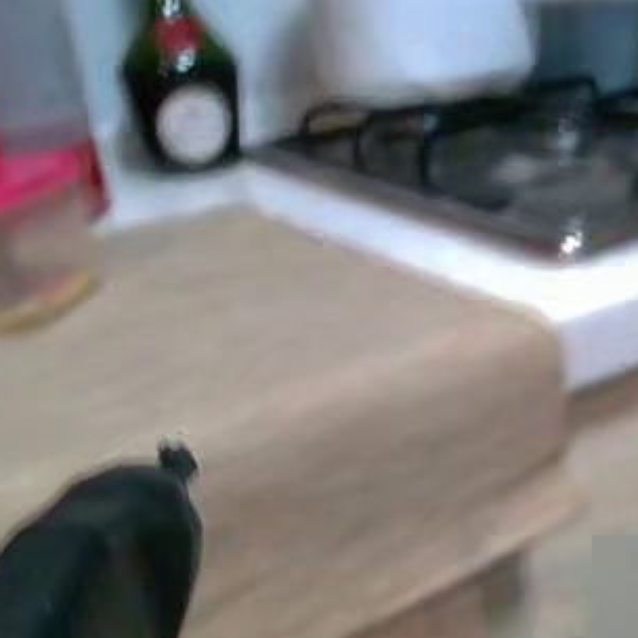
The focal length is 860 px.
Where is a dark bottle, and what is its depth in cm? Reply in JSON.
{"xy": [177, 70], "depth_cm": 68.0}
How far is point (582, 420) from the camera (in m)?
0.404
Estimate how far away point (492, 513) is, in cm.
35.9
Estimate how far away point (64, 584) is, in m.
0.068
